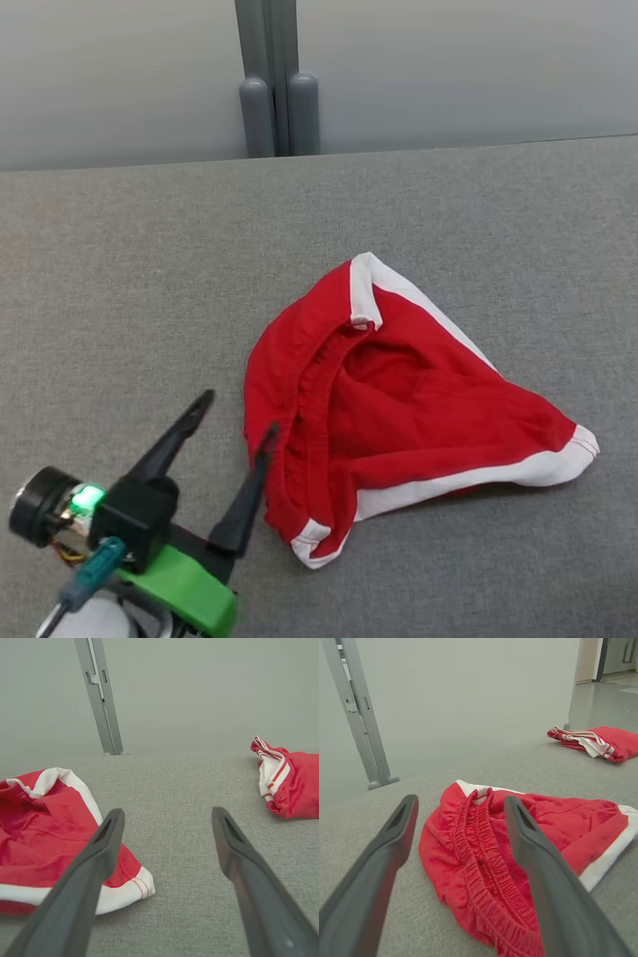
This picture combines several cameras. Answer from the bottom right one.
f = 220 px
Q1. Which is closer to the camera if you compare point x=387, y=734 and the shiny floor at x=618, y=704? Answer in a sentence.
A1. Point x=387, y=734 and the shiny floor at x=618, y=704 differ in depth, and the closer of them is point x=387, y=734.

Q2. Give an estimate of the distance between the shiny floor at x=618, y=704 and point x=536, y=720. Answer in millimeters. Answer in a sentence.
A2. Measured point to point, the shiny floor at x=618, y=704 and point x=536, y=720 are 2266 mm apart.

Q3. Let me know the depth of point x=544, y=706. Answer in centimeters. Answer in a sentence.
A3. The camera is separated from point x=544, y=706 by 101.3 cm.

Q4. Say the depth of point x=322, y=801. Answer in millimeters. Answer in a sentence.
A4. Point x=322, y=801 is at a depth of 621 mm.

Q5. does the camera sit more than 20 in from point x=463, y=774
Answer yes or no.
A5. No.

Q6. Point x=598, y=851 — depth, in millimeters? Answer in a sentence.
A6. The z-distance from the camera to point x=598, y=851 is 201 mm.

